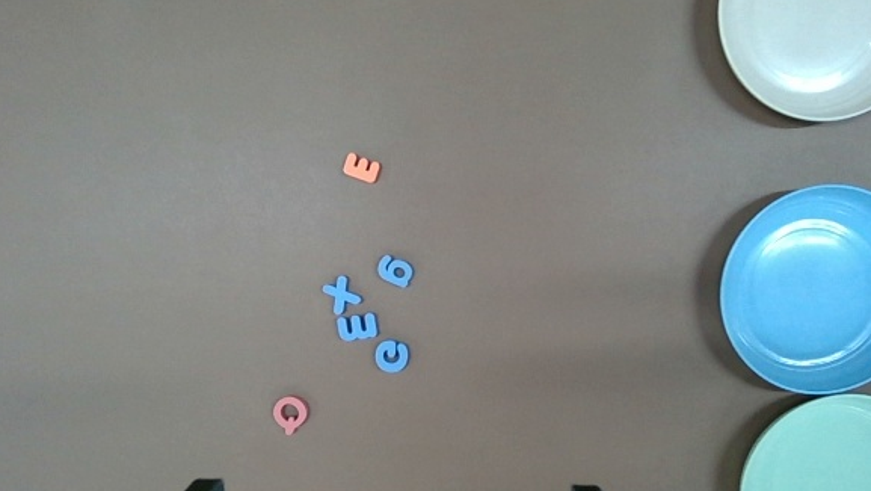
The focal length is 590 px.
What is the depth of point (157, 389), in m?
0.586
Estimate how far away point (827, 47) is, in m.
0.542
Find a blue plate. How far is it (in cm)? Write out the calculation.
Location: (817, 277)
Edges: (816, 186), (816, 393)
Span in pixels = 393 - 186 = 207 px
Real span: about 19.6 cm
Depth = focal length * real span / span in pixels = 590 * 19.6 / 207 = 55.9 cm
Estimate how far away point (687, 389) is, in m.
0.581
